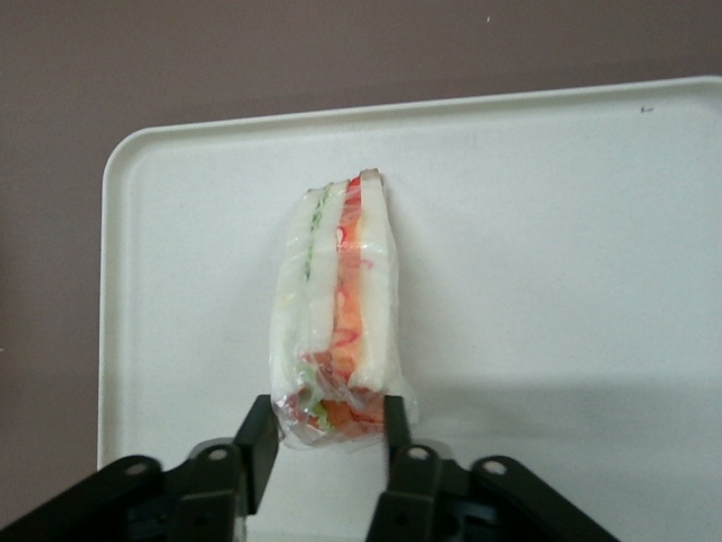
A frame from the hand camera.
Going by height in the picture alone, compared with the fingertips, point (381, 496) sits lower.
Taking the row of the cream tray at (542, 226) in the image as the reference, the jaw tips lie below it.
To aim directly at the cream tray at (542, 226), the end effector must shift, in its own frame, up.
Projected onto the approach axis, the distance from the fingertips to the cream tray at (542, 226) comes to 8.9 cm.
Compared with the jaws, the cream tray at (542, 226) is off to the right.
